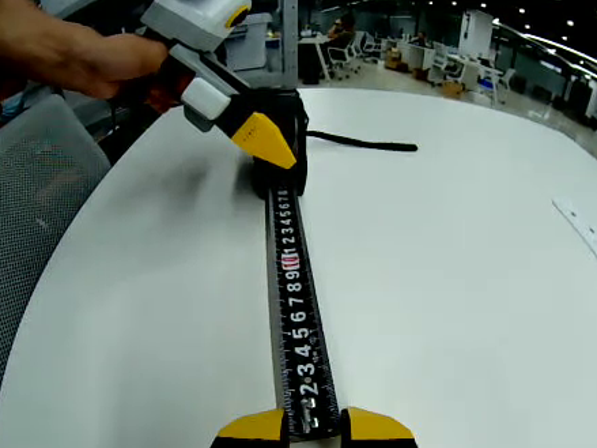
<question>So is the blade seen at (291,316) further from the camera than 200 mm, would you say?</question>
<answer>no</answer>
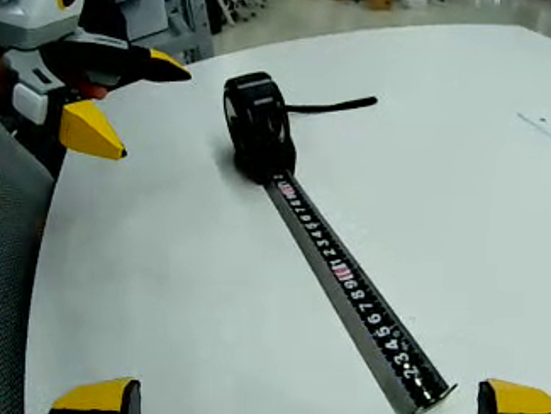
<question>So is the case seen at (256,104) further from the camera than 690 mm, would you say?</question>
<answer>no</answer>
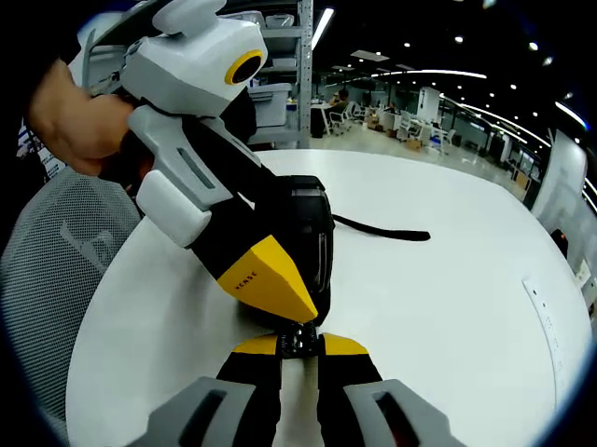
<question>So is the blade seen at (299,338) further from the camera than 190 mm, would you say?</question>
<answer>no</answer>
